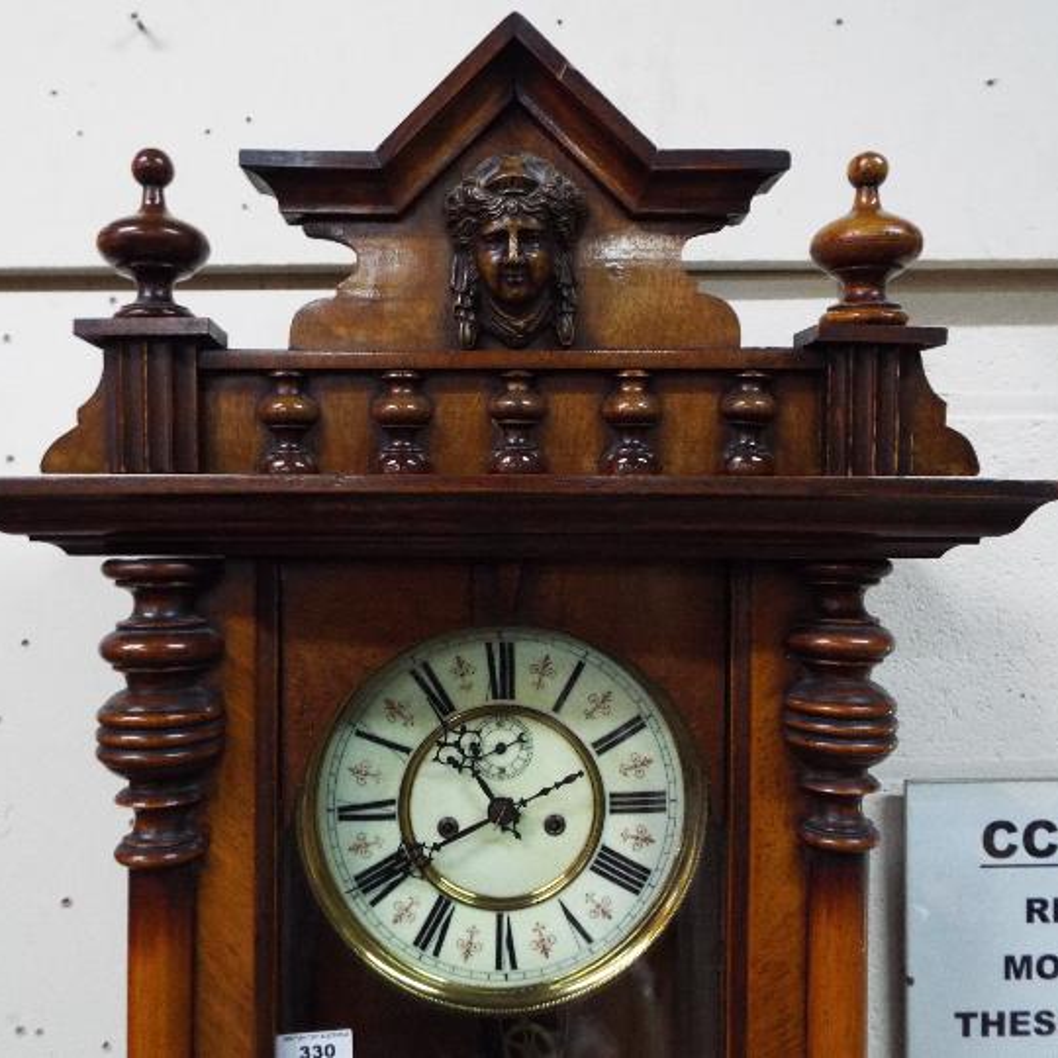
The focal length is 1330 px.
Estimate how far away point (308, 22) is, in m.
0.769
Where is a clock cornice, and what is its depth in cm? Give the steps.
Location: (479, 108)
Endpoints: (240, 155), (784, 151)
Apparent span = sqrt((784 - 240)^2 + (155 - 151)^2) = 544 px
Physical span: about 23.1 cm
Distance from the camera = focal length * physical span / apparent span = 1330 * 23.1 / 544 = 56.5 cm
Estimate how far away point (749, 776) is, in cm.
56.2
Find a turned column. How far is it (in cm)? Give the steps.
Location: (837, 788)
Endpoints: (837, 1055), (841, 561)
Apparent span = sqrt((841 - 837)^2 + (1055 - 561)^2) = 494 px
Physical span: about 20.5 cm
Distance from the camera = focal length * physical span / apparent span = 1330 * 20.5 / 494 = 55.2 cm
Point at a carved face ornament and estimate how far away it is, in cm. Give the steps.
Location: (514, 251)
Endpoints: (512, 345), (514, 155)
Apparent span = sqrt((514 - 512)^2 + (345 - 155)^2) = 190 px
Physical span: about 8.0 cm
Distance from the camera = focal length * physical span / apparent span = 1330 * 8.0 / 190 = 56.0 cm
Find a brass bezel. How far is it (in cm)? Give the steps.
Location: (529, 990)
Endpoints: (322, 908), (706, 814)
Apparent span = sqrt((706 - 322)^2 + (908 - 814)^2) = 395 px
Physical span: about 17.0 cm
Distance from the camera = focal length * physical span / apparent span = 1330 * 17.0 / 395 = 57.2 cm
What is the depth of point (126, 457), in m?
0.542
